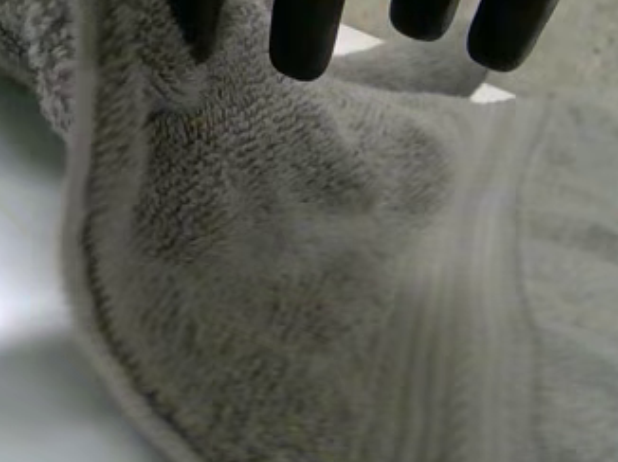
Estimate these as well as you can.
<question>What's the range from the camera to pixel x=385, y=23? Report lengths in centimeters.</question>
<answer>~69.8 cm.</answer>
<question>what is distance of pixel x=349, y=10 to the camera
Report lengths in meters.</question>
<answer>~0.711 m.</answer>
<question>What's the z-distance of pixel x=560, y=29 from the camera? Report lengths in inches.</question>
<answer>~24.9 in.</answer>
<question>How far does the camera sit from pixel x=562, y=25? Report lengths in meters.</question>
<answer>~0.630 m.</answer>
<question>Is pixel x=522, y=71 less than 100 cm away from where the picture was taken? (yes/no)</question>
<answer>Yes.</answer>
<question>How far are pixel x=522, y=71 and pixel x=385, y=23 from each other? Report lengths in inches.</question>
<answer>~5.1 in.</answer>
